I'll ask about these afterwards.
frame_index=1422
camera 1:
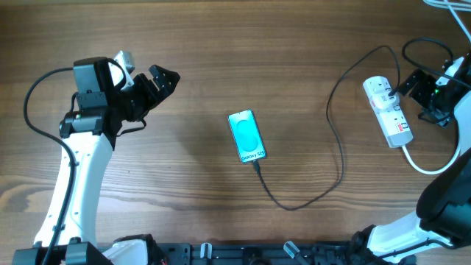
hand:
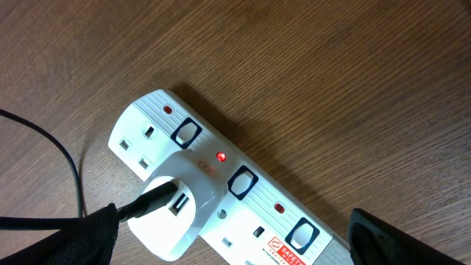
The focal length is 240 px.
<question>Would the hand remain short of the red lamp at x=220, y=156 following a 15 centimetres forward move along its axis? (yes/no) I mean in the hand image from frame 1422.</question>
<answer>no</answer>
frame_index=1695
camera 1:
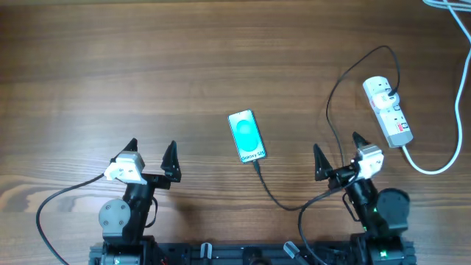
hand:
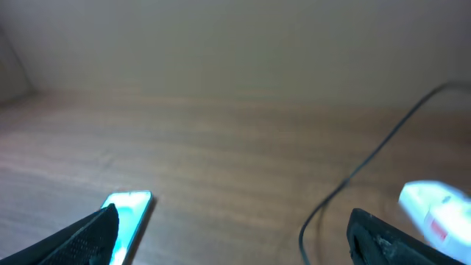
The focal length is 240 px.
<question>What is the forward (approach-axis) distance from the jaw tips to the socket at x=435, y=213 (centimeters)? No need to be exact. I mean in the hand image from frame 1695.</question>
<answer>about 10 centimetres</answer>
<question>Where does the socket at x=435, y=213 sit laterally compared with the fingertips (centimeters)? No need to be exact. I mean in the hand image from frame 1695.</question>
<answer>20 centimetres to the right</answer>
